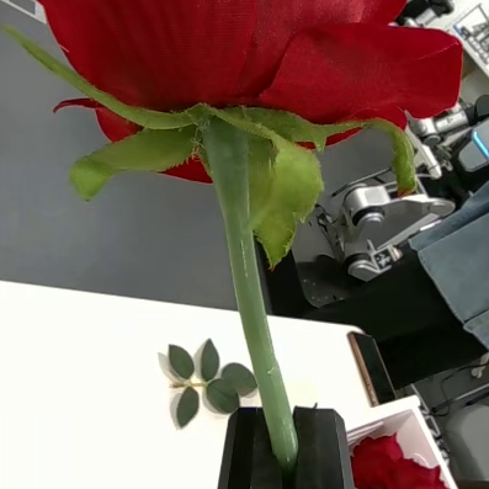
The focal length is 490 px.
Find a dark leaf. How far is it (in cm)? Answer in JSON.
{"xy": [218, 393], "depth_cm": 58.5}
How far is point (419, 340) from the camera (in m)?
1.170
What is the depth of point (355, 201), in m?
2.069
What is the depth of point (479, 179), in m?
2.023
